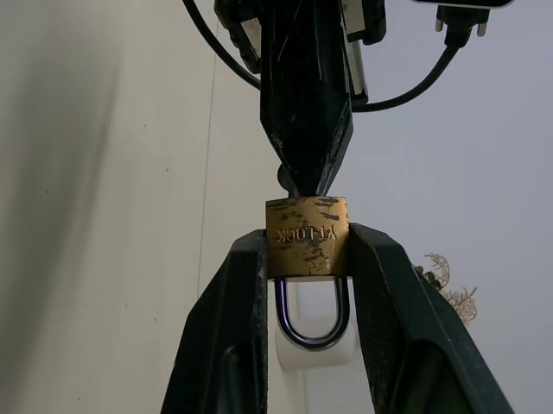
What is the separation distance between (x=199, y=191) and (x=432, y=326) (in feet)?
1.038

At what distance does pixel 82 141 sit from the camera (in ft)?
0.738

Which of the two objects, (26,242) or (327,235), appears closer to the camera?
(327,235)

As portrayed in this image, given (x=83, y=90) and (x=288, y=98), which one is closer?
(x=288, y=98)

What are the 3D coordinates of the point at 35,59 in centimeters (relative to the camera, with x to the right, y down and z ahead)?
(-14.3, -8.9, 20.3)

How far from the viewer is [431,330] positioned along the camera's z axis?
60 millimetres

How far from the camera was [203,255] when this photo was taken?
1.107ft

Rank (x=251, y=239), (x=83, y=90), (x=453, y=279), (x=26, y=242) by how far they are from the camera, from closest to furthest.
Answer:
(x=251, y=239), (x=26, y=242), (x=83, y=90), (x=453, y=279)

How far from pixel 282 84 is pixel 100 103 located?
0.195 m

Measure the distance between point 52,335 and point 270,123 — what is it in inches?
6.28

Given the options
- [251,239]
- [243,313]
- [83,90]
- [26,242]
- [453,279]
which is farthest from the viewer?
[453,279]

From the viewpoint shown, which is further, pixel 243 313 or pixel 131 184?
pixel 131 184

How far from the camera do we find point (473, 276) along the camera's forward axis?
670 millimetres

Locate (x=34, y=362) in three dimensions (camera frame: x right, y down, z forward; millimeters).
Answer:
(-114, 75, 161)

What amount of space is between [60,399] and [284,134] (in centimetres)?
17.5

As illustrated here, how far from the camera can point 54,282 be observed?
0.182m

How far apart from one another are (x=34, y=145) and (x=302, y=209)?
0.570 ft

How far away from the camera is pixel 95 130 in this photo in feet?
0.784

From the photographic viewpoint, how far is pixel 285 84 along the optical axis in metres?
0.108

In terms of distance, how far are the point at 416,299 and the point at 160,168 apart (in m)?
0.273

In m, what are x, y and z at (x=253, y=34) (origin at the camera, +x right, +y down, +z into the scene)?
(-0.008, -0.072, 0.142)

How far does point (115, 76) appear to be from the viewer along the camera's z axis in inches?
10.61

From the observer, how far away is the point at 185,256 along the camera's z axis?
0.309 metres
